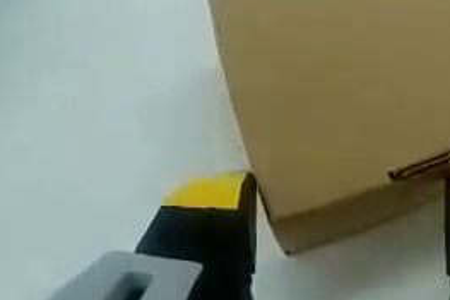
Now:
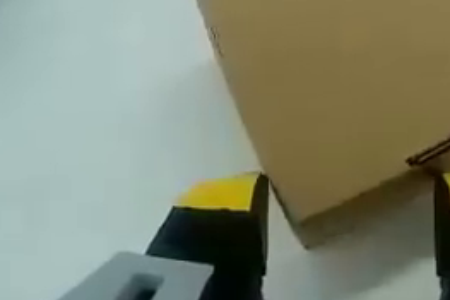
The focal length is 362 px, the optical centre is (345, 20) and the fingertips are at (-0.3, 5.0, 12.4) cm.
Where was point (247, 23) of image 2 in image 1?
[253, 34]
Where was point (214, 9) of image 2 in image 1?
[224, 17]
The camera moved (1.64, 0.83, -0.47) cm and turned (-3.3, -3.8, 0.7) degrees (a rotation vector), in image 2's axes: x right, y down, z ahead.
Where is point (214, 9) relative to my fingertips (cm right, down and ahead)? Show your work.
In image 1: (224, 17)
Lens distortion: small
Corrected for the turn = (224, 17) rotated by (3.3, 3.8, -0.7) degrees = (250, -2)
Shift in x = 250 − 214 = 36 px
Pixels from centre = 250 − 345 = -95 px
Depth = (focal length × move right − pixels from centre × move ahead) ÷ shift = (362 × 1.64 − (-95) × (-0.47)) ÷ 36 = (593.68 − 44.65) ÷ 36 = 549.03 ÷ 36 = 15.3 cm
Right of the camera ≈ -5.7 cm
Down from the camera ≈ -0.5 cm
From the fingertips = (right, down, depth) − fingertips = (-5.7, -0.5, 15.3) − (-0.3, 5.0, 12.4) = (-5.4, -5.5, 2.9) cm
Would the fingertips close on that exact spot? no
